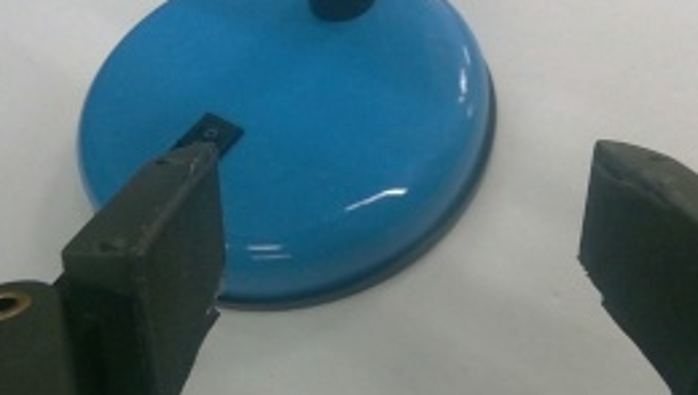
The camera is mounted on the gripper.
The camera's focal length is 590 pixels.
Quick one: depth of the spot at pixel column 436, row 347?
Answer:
16.1 cm.
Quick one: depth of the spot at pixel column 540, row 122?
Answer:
19.7 cm.
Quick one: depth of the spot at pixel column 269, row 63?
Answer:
19.7 cm.
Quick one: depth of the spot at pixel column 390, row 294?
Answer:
17.1 cm.
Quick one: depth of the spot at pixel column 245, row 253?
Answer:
16.4 cm.
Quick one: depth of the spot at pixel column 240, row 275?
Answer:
16.5 cm.
